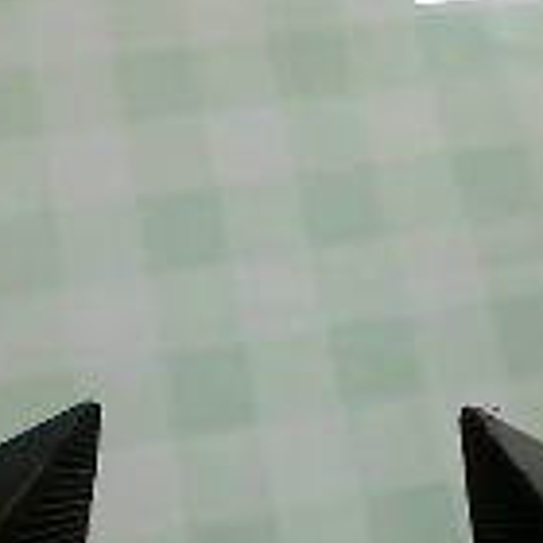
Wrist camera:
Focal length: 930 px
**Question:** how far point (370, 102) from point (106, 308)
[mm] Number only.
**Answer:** 160

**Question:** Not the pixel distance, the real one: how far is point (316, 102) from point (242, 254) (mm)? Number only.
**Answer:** 85

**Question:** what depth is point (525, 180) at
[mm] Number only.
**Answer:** 444

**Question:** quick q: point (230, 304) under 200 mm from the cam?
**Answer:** No.

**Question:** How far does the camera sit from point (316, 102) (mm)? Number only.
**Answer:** 450

